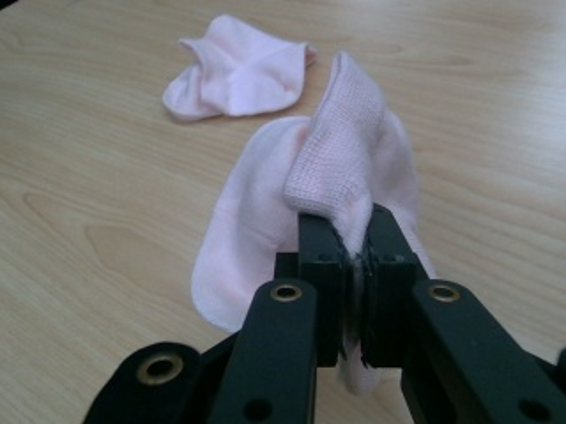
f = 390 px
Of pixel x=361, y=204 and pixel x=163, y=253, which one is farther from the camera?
Pixel x=163, y=253.
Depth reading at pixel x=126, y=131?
Looks like 10.7 in.
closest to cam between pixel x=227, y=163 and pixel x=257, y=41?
It looks like pixel x=227, y=163 is nearer.
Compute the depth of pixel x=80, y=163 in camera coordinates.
The depth is 10.2 in.
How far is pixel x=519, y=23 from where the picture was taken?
Maybe 10.8 in.
